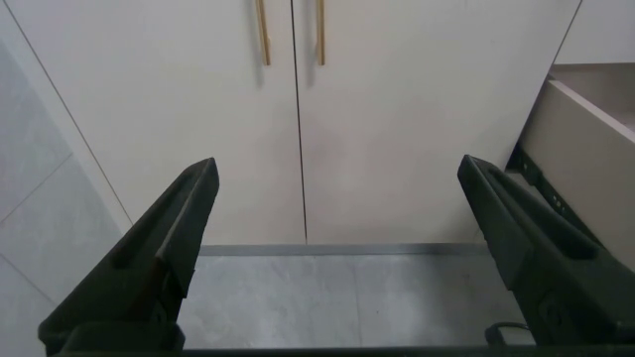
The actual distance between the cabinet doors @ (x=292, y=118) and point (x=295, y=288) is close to 48.2 cm.
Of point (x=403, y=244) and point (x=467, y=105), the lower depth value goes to point (x=467, y=105).
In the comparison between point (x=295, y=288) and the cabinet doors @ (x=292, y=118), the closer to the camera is the cabinet doors @ (x=292, y=118).
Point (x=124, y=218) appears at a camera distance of 74.1 cm.
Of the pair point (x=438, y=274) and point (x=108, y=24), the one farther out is point (x=438, y=274).
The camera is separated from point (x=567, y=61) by 50.9 cm.
